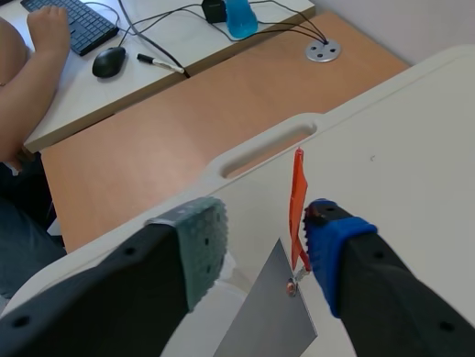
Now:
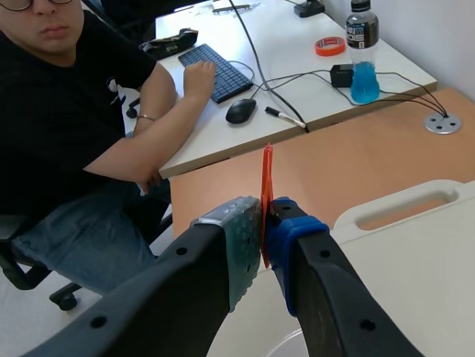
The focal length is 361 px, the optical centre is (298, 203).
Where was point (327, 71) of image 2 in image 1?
[199, 5]
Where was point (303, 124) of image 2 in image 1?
[182, 69]
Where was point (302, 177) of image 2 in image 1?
[188, 127]
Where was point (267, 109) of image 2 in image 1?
[139, 57]
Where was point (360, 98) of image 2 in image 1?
[238, 33]
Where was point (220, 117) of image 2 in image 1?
[87, 72]
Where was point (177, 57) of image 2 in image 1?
[19, 2]
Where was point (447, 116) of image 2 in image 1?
[326, 42]
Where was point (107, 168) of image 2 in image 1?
out of view
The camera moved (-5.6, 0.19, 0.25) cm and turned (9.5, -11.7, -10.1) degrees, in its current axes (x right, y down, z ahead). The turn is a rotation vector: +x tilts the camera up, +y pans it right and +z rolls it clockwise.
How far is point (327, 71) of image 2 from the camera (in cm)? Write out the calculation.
Same point in image 1: (199, 5)
Lens distortion: small
Corrected for the turn = (199, 5) rotated by (-9.5, 11.7, 10.1) degrees = (307, 74)
Disparity in x = 307 - 327 = -20 px
Pixels from centre = 307 - 298 = 9 px
Depth = (focal length * move right - pixels from centre * move ahead) / disparity = (361 * (-5.6) - 9 * 0.25) / (-20) = (-2021.6 - 2.25) / (-20) = -2023.85 / (-20) = 101.2 cm
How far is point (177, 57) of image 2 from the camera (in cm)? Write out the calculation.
Same point in image 1: (19, 2)
Lens distortion: too large to triangulate
Depth by eye ~ 125.0 cm
